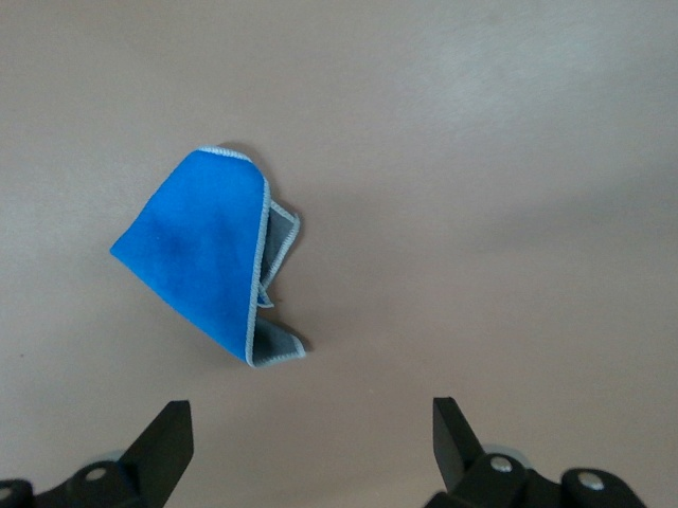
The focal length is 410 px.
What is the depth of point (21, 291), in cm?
38.6
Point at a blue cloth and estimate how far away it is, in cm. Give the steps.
Location: (196, 242)
Endpoints: (189, 320), (283, 210)
Apparent size = sqrt((283 - 189)^2 + (320 - 210)^2) = 145 px
Actual size: about 12.6 cm
Distance = focal length * actual size / apparent size = 410 * 12.6 / 145 = 35.6 cm
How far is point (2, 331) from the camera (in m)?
0.399
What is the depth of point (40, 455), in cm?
43.2
